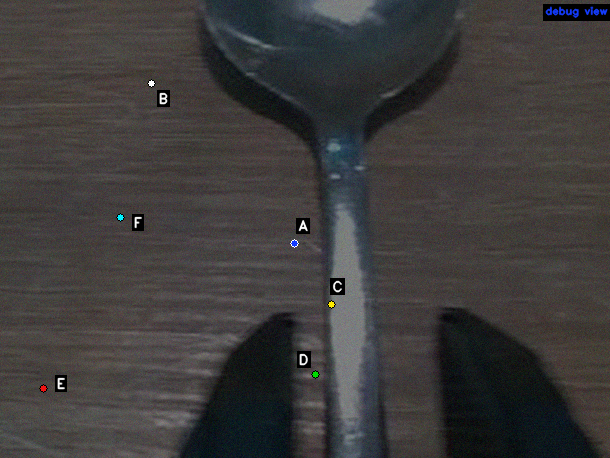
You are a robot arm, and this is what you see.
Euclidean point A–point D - 0.020m.
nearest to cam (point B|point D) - Point D.
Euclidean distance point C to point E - 0.035m.
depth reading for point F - 0.122m.
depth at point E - 0.110m.
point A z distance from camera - 0.119m.
